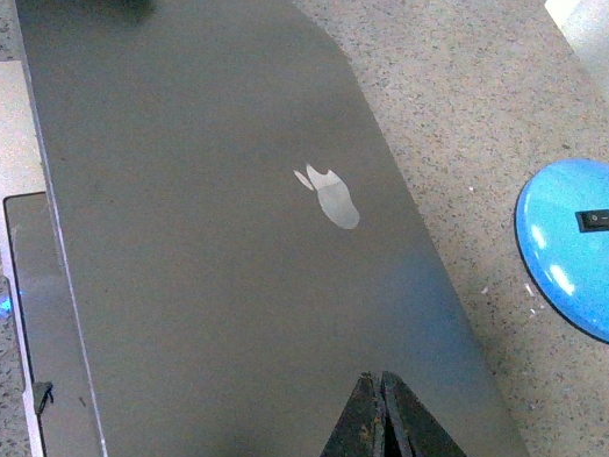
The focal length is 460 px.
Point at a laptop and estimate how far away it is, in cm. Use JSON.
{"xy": [180, 414], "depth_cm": 12.8}
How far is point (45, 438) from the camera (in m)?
0.189
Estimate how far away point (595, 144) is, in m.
0.375
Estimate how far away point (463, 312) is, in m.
0.268
